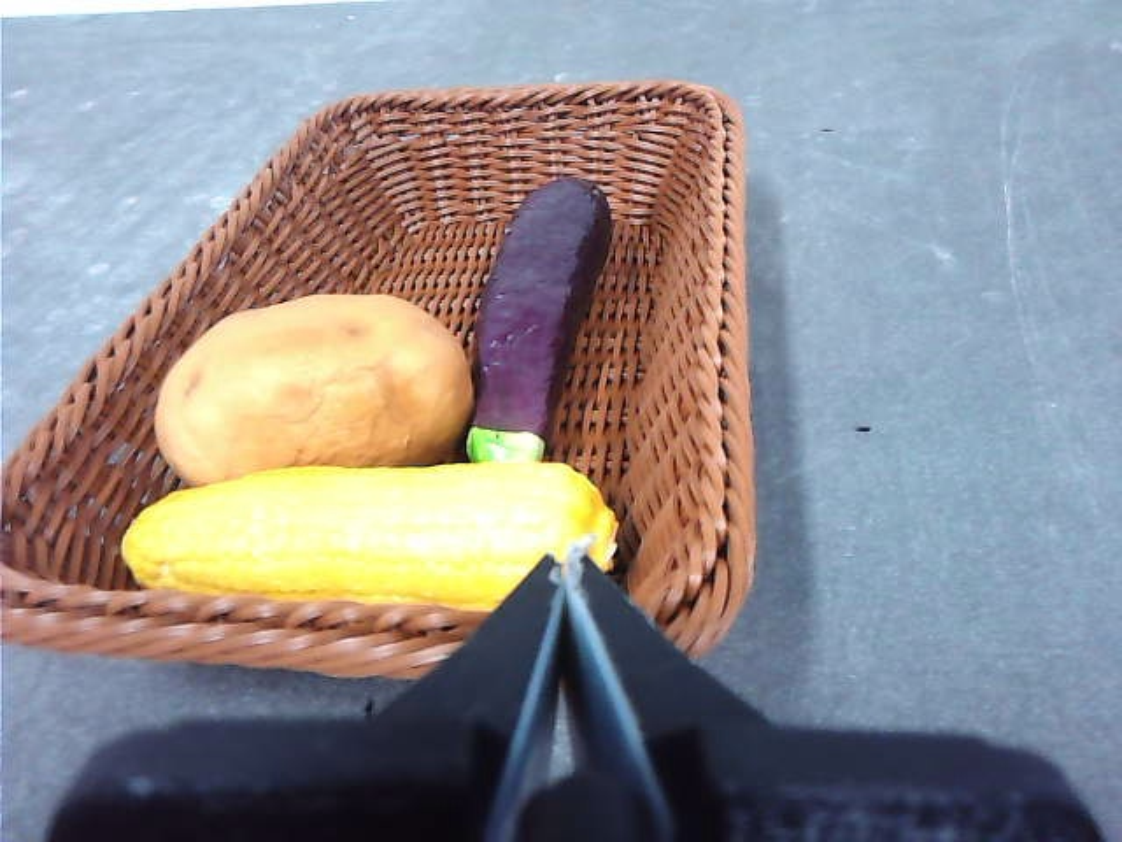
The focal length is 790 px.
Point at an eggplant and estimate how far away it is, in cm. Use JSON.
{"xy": [551, 258], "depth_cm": 29.3}
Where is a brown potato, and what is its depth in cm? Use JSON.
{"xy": [353, 381], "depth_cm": 22.4}
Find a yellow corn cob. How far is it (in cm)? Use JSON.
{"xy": [442, 534], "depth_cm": 19.9}
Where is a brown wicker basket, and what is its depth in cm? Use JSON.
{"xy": [391, 193], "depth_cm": 38.3}
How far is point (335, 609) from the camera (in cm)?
17.1
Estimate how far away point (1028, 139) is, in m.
0.419
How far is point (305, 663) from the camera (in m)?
0.164
